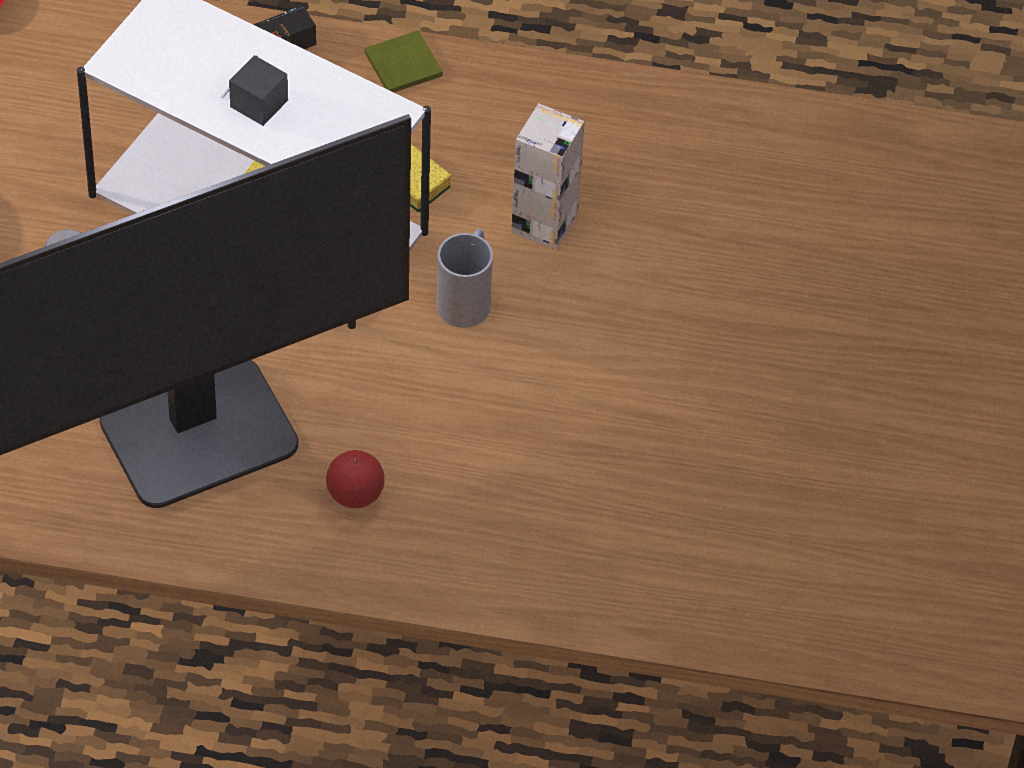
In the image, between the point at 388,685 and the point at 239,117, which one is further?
the point at 388,685

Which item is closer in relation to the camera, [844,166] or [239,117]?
[239,117]

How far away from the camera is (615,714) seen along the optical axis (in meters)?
5.461

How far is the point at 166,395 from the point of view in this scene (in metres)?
4.943

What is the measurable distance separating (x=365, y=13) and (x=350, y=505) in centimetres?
156.8

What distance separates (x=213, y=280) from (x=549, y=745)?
1071 millimetres

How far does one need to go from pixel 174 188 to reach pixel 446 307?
420 mm

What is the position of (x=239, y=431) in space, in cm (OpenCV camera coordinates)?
(-34.8, 6.1, 491.4)

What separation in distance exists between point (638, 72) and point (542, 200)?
0.345 m

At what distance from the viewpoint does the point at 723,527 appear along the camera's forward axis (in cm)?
486.3

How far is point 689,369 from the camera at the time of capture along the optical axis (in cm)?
500.5

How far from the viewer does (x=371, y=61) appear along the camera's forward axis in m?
5.282

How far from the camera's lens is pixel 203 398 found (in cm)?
487.5

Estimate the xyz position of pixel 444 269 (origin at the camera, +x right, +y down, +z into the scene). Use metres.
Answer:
(-0.087, -0.147, 4.950)

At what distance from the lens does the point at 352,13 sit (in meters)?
6.206

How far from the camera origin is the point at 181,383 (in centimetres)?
481.0

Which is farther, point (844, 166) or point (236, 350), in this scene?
point (844, 166)
